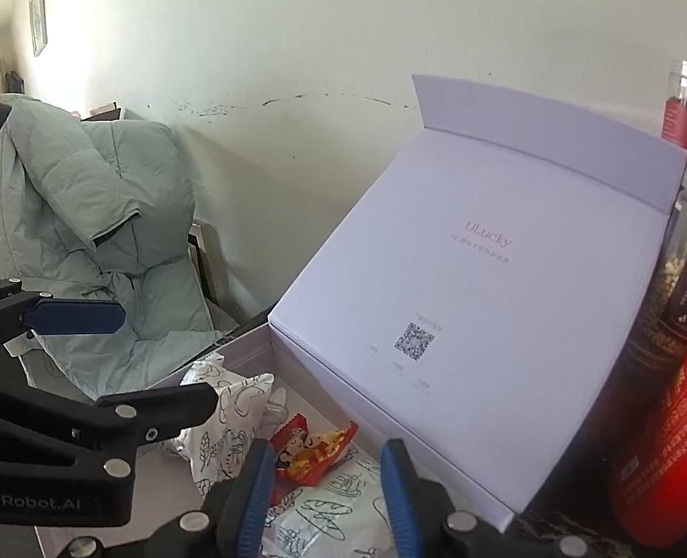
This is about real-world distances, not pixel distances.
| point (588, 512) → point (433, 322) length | 0.192 m |
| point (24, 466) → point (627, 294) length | 0.283 m |
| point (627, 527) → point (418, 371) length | 0.208 m |
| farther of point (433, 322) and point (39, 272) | Point (39, 272) |
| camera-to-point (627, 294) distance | 0.187 m |
